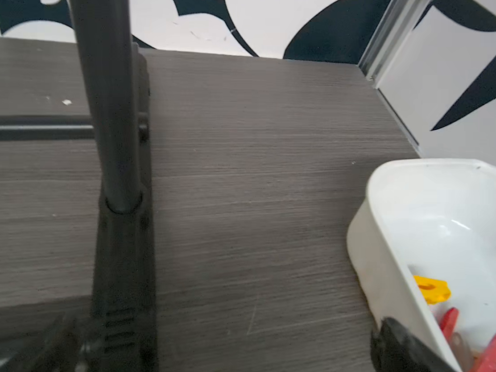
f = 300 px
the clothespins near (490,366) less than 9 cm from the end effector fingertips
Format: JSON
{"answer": false}
